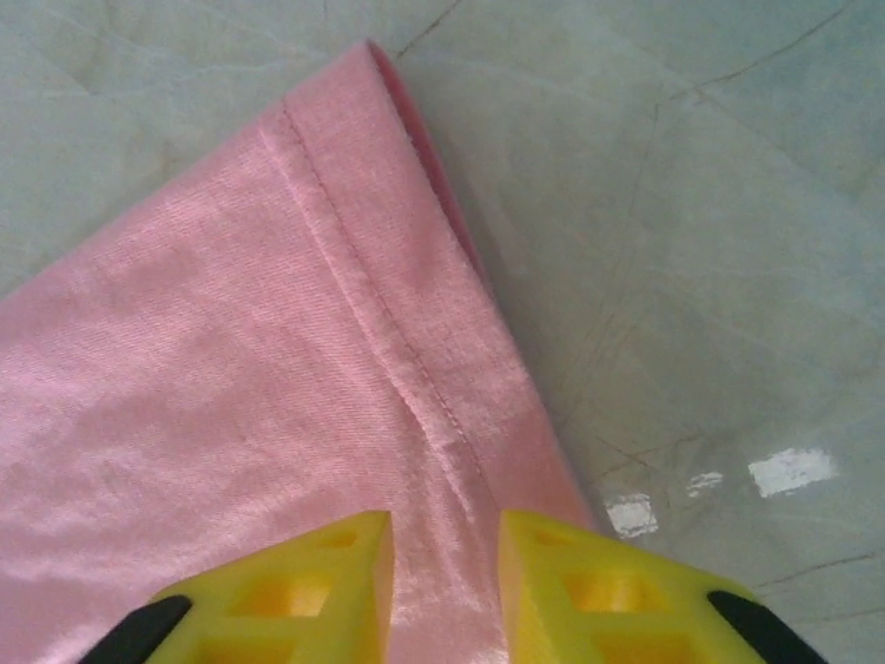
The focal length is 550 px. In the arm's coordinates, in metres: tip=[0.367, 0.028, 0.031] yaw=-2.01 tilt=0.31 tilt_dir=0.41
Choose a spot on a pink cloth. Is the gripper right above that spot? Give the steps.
Pink cloth: pixel (274, 356)
Spot straight below the gripper: (460, 498)
Gap right in the picture ≈ -0.037 m
Gap up in the picture ≈ 0.027 m
Picture right, in the arm's axes = (cos(yaw), sin(yaw)) = (cos(-2.01), sin(-2.01)) = (-0.425, -0.905)
Picture up, in the arm's axes = (-sin(yaw), cos(yaw)) = (0.905, -0.425)
Move = gap right * picture right + gap up * picture up = -0.037 * (-0.425, -0.905) + 0.027 * (0.905, -0.425) = (0.040, 0.022) m
Goal = tip + move = (0.367, 0.028) + (0.040, 0.022) = (0.407, 0.050) m
Length of the move = sqrt(0.040^2 + 0.022^2) = 0.046 m
Lined up (within 0.02 m)? 0.046 >= 0.02, so no
